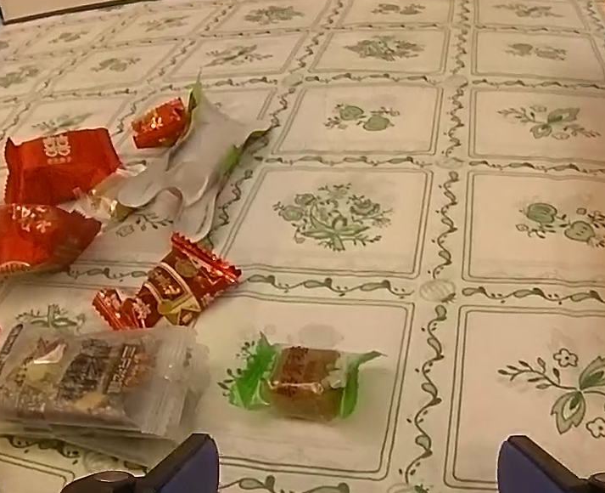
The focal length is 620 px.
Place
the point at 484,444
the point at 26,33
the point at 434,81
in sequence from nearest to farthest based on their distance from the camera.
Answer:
the point at 484,444, the point at 434,81, the point at 26,33

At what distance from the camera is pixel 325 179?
0.29 m

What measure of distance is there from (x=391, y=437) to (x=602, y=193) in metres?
0.15

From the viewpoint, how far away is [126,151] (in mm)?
351

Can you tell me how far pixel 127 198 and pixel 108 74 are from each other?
8.36 inches

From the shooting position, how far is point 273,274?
249 millimetres

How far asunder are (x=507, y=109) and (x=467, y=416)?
0.645ft

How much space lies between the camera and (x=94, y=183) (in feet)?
1.03

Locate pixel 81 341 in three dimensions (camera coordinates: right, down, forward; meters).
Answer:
(-0.075, 0.031, 0.206)

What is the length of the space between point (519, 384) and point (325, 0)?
401 millimetres

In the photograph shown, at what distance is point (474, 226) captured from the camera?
0.834 feet

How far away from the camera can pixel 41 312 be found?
255 mm

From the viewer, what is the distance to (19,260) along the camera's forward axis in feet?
0.82

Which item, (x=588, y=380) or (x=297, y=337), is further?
(x=297, y=337)

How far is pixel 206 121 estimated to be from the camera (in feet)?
1.01

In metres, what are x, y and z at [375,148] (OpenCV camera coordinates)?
(0.036, -0.049, 0.311)

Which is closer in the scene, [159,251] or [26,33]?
[159,251]

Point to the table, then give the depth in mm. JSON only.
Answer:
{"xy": [529, 65], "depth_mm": 360}
